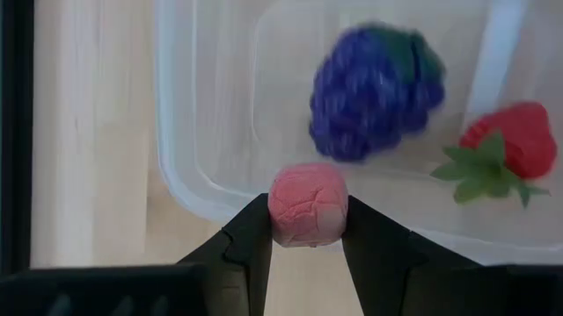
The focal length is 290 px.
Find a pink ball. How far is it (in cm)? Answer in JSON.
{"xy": [308, 197], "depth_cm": 8.8}
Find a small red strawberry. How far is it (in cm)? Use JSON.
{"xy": [521, 121], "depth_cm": 11.3}
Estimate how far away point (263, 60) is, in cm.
16.4
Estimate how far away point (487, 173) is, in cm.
11.1
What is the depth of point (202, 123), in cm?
17.8
